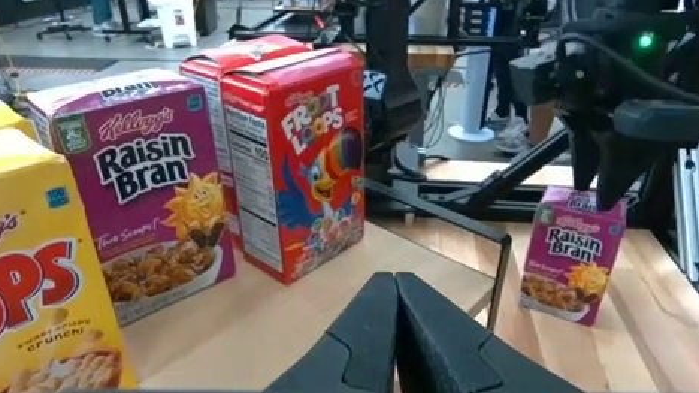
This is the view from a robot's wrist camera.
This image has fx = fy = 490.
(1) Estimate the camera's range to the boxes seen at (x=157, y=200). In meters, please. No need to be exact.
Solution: 0.25 m
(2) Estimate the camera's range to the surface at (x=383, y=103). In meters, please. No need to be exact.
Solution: 0.56 m
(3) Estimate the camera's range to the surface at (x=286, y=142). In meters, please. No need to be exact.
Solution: 0.26 m
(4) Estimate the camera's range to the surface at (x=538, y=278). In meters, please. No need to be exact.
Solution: 0.47 m
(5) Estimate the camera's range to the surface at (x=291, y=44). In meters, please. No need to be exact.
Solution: 0.30 m
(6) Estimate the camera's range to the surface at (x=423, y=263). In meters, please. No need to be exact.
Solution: 0.31 m
